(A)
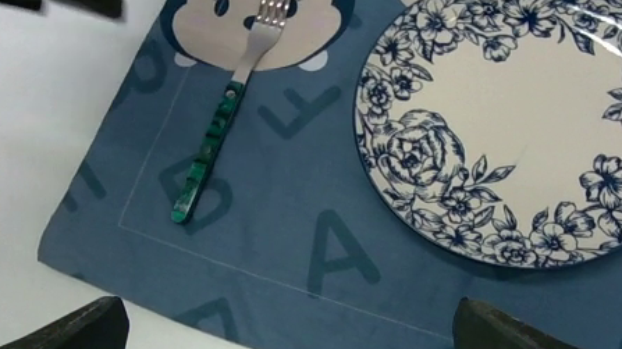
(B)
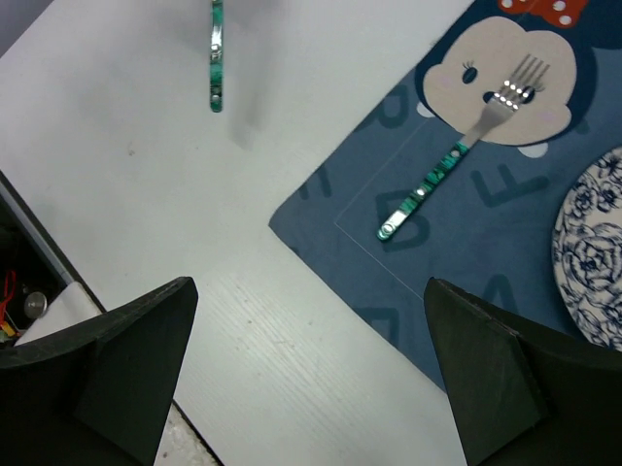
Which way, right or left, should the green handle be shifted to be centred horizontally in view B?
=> left
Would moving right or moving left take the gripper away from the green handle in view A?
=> right
